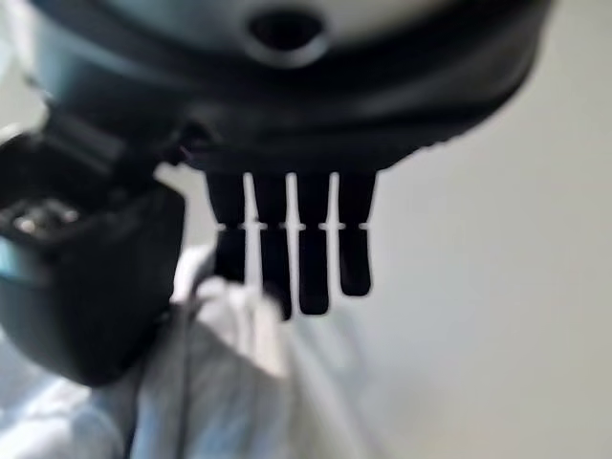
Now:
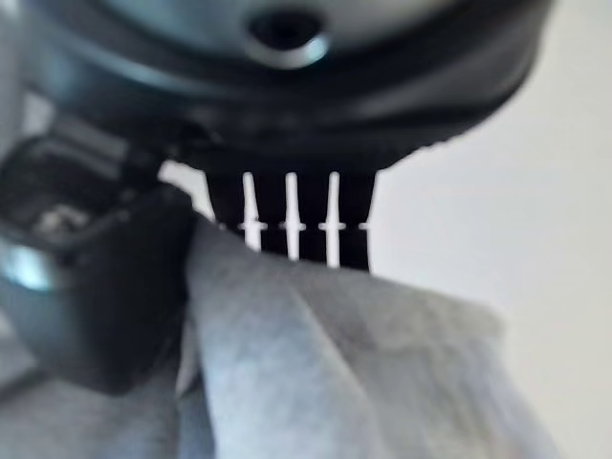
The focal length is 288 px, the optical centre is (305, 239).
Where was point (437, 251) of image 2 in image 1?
[455, 256]
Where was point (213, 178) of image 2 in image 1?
on the gripper
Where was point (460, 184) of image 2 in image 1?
[496, 190]
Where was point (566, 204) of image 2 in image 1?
[604, 233]
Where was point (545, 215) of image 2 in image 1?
[579, 241]
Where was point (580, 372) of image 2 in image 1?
[578, 406]
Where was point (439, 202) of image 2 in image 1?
[469, 205]
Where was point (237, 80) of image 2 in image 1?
on the gripper
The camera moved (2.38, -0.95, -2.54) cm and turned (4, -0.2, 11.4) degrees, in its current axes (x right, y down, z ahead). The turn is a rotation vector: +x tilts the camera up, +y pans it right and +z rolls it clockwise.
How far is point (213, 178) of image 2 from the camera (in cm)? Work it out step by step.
Match in image 1: it moves with the camera, so can't triangulate
Depth ≈ 10.3 cm
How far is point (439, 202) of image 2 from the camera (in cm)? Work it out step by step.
Match in image 1: (469, 205)
Lens distortion: small
With the camera's turn undone = (469, 205) rotated by (-4, 0.2, -11.4) degrees = (461, 194)
Parallax in x = 461 − 439 = 22 px
Pixels from centre = 461 − 305 = 156 px
Depth = (focal length × move right − pixels from centre × move ahead) ÷ parallax = (288 × 2.38 − 156 × (-2.54)) ÷ 22 = (685.44 − (-396.24)) ÷ 22 = 1081.68 ÷ 22 = 49.2 cm
